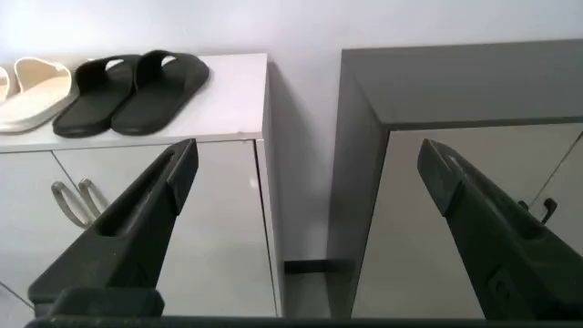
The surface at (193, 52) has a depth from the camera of twenty-one inches.
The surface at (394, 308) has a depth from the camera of twenty-five inches.
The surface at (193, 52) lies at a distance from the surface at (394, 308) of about twenty-six inches.
